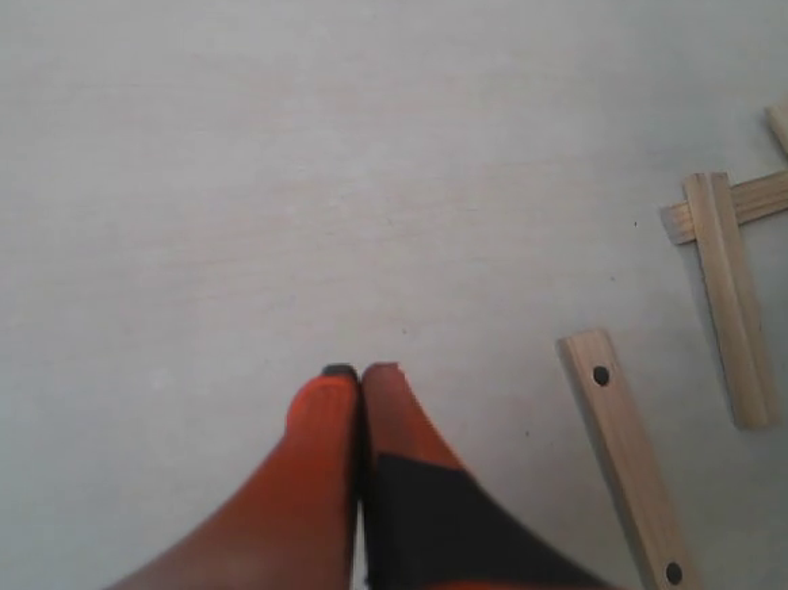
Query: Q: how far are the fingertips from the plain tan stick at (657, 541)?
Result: 7.8 in.
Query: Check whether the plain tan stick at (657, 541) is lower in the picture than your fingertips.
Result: Yes.
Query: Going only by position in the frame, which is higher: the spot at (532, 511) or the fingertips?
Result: The fingertips.
